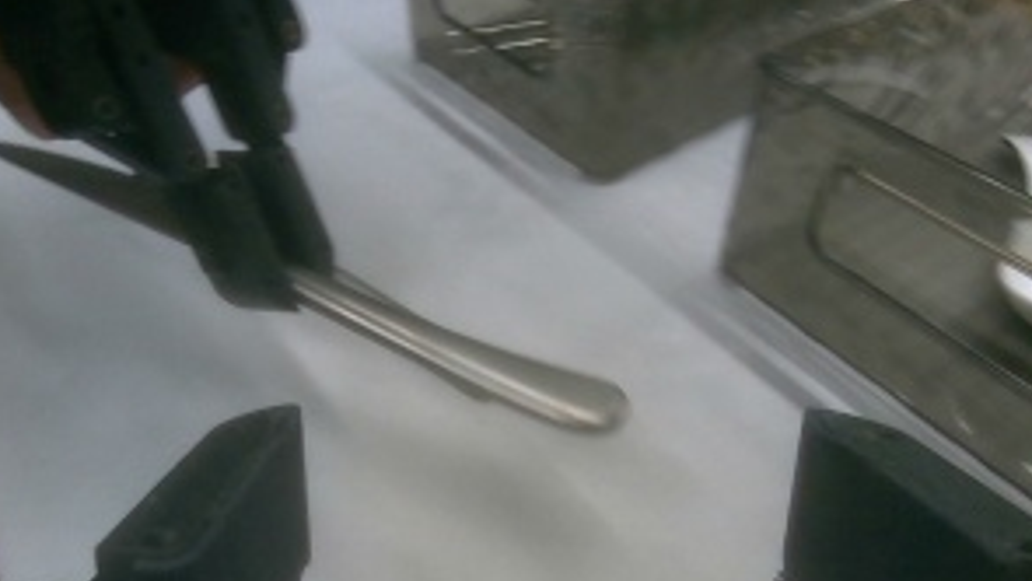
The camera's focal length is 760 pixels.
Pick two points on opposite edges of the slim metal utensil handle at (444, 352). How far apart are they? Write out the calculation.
True span ≈ 9.7 cm
Edge pixels: (298, 297), (622, 419)
Span in pixels = √((622 - 298)² + (419 - 297)²) = 346 px
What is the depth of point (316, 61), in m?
0.383
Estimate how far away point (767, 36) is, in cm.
30.5
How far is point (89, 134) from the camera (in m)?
0.166
